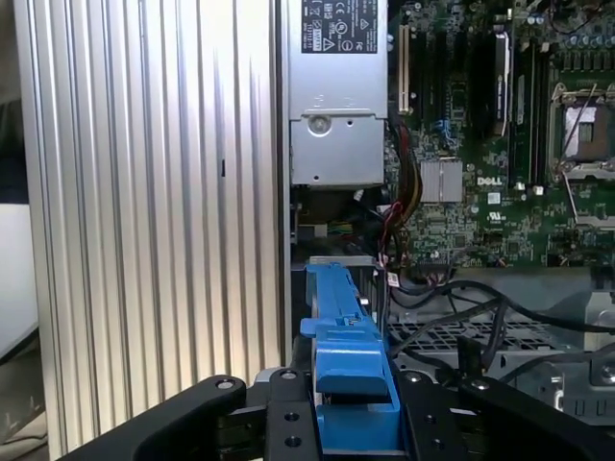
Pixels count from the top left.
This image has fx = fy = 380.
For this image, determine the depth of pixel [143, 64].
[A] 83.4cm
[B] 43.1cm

B

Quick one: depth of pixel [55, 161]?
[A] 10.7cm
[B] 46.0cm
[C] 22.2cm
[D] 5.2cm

B

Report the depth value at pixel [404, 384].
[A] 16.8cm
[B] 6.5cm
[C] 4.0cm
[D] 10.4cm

D

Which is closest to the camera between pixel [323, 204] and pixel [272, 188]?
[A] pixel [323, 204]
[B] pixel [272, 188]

A

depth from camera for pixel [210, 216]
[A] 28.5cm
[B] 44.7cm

B

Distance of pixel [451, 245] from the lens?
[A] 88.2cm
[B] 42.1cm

B

